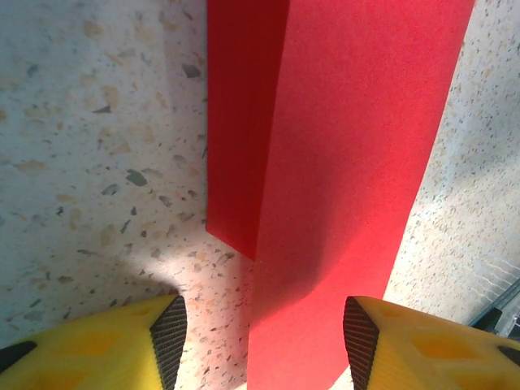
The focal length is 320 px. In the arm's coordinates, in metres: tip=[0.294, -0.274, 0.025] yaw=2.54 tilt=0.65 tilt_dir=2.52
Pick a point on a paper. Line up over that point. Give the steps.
Paper: pixel (349, 154)
Where the gripper would land: (264, 310)
Error right in the image ≈ 0.029 m
Error up in the image ≈ 0.042 m
Image right, in the arm's axes = (cos(yaw), sin(yaw)) = (cos(2.54), sin(2.54)) = (-0.824, 0.566)
Image up, in the arm's axes = (-sin(yaw), cos(yaw)) = (-0.566, -0.824)
Move = error right * image right + error up * image up = 0.029 * (-0.824, 0.566) + 0.042 * (-0.566, -0.824) = (-0.048, -0.018) m
Goal = tip + move = (0.294, -0.274) + (-0.048, -0.018) = (0.246, -0.292) m
Distance to move = sqrt((-0.048)^2 + (-0.018)^2) = 0.051 m
Lined up before the move (within 0.02 m)? 0.051 >= 0.02, so no
